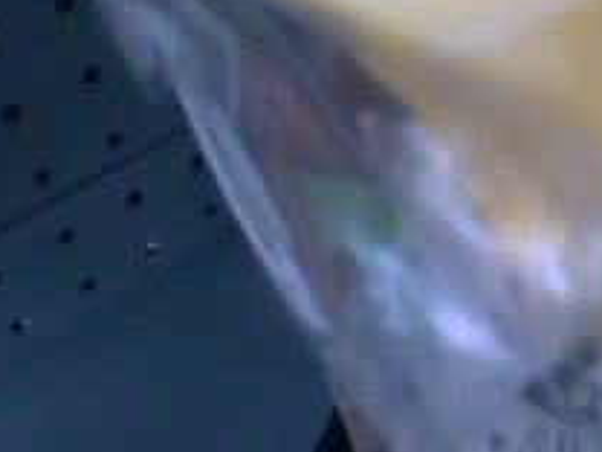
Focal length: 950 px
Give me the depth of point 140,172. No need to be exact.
0.33 m
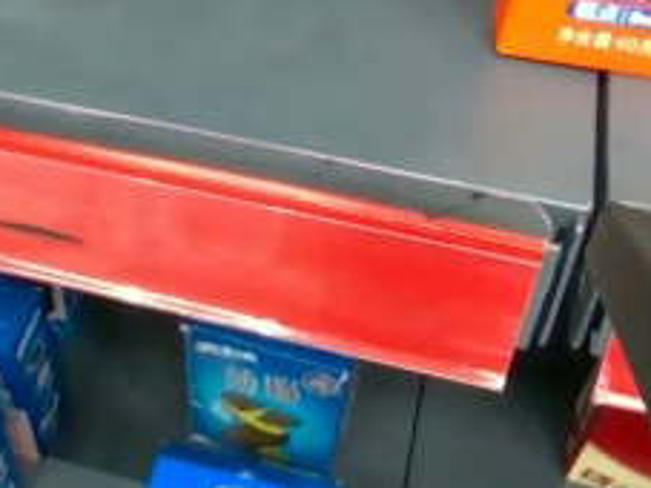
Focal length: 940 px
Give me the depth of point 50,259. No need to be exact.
0.25 m
